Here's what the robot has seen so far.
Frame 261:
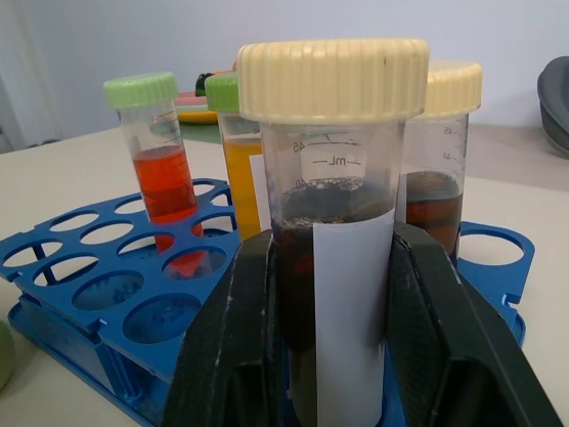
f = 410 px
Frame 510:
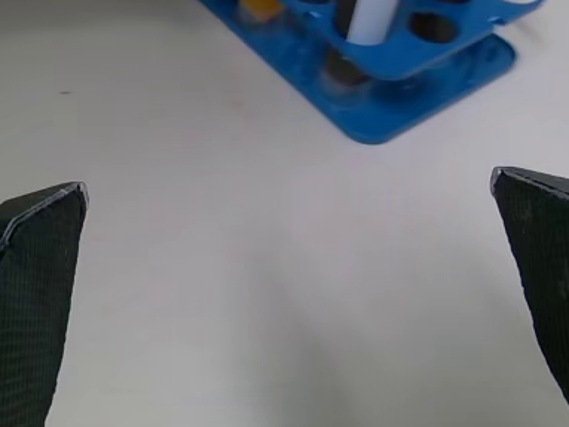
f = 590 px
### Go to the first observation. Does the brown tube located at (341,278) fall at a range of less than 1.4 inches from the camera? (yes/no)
no

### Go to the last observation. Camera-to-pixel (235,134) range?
The z-distance from the camera to pixel (235,134) is 11.1 inches.

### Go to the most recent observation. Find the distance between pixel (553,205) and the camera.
The camera is separated from pixel (553,205) by 3.4 inches.

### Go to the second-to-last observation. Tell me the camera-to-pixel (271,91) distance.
The distance between the lens and pixel (271,91) is 2.6 inches.

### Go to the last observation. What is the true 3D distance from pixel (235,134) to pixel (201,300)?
The real-world distance between pixel (235,134) and pixel (201,300) is approximately 3.6 inches.

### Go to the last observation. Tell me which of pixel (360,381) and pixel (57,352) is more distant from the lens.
Of the pair pixel (360,381) and pixel (57,352), the one farther out is pixel (360,381).

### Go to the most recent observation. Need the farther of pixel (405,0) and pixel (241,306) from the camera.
Of pixel (405,0) and pixel (241,306), the more remote from the camera is pixel (405,0).

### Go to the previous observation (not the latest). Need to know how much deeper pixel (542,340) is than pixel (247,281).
The camera's distance to pixel (542,340) is greater than its distance to pixel (247,281) by 3.6 inches.

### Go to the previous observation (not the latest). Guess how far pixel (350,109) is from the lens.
Pixel (350,109) appears at a camera distance of 2.5 inches.

